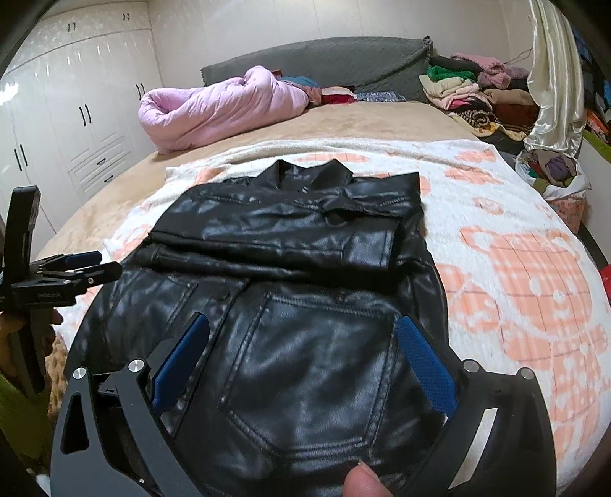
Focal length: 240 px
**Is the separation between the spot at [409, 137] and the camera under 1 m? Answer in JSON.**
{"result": true}

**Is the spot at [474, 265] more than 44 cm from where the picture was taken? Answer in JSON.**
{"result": false}

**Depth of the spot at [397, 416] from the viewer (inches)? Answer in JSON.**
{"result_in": 5.2}

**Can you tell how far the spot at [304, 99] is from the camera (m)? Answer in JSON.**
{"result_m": 1.213}

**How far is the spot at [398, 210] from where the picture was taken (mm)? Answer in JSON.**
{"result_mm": 287}

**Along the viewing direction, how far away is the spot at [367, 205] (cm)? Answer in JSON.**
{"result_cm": 29.8}

